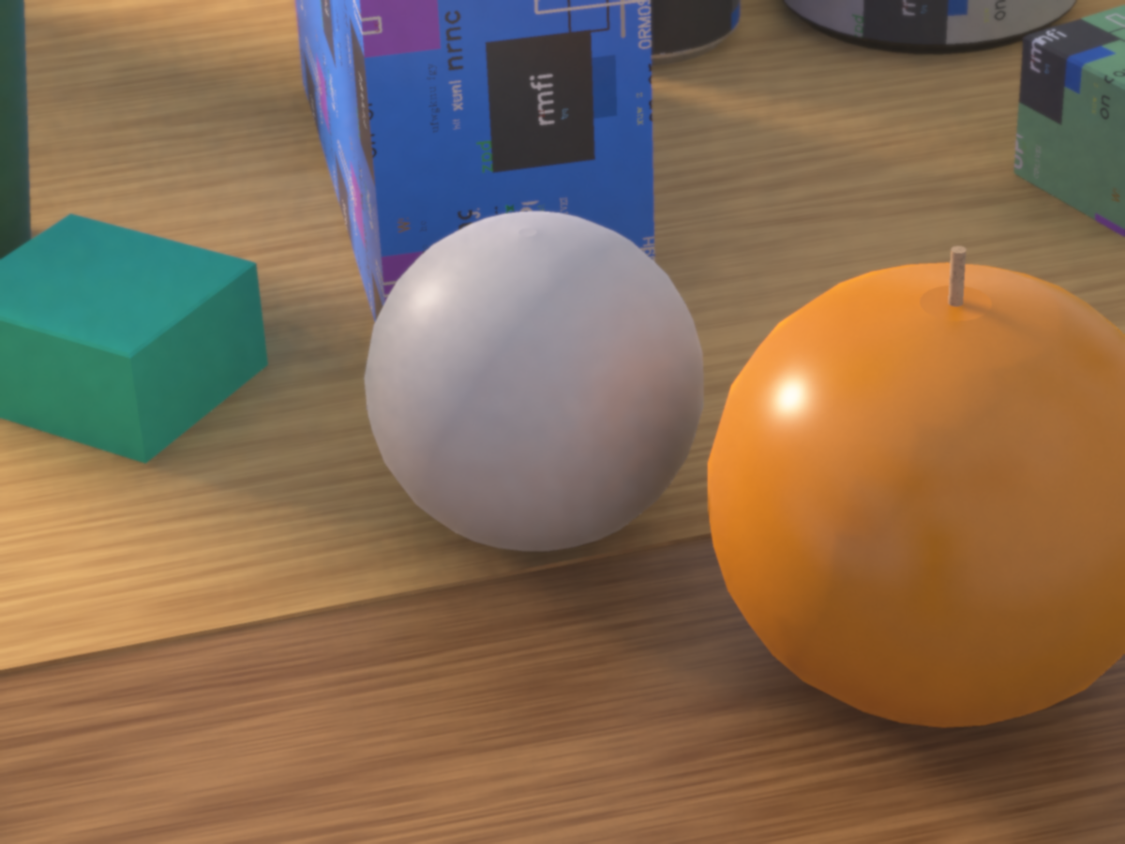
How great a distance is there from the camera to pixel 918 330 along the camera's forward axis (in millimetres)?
419

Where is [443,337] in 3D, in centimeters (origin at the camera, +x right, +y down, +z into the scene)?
(-2.2, -1.6, 46.2)

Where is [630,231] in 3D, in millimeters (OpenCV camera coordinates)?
(15, -41, 548)

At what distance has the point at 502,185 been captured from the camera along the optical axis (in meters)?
0.536

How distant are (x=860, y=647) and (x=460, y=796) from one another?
0.076m

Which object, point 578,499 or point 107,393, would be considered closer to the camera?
point 578,499

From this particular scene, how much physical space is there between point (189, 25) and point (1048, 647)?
1.276 feet

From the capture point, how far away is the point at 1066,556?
0.407 m

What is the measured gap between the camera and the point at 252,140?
25.89 inches

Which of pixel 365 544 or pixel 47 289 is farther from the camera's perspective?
pixel 47 289

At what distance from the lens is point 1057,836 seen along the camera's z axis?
426 mm

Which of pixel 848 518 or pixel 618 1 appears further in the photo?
pixel 618 1

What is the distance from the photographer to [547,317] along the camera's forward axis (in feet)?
1.506

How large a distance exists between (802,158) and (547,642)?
0.673 ft

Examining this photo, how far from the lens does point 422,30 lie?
0.513m

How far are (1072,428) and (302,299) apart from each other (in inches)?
9.04

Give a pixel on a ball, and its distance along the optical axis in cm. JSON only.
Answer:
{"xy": [534, 382], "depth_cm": 45.7}

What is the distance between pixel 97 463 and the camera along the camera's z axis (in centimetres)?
53.1
